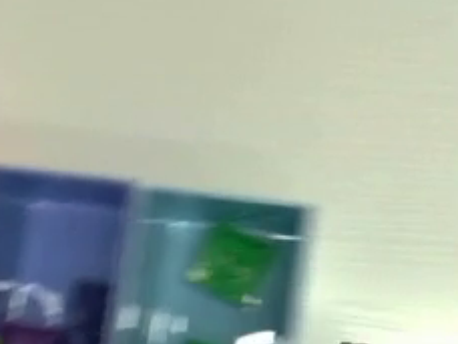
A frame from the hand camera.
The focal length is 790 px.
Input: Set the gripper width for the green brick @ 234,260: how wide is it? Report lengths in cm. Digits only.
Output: 3
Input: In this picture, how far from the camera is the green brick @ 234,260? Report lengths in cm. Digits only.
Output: 38
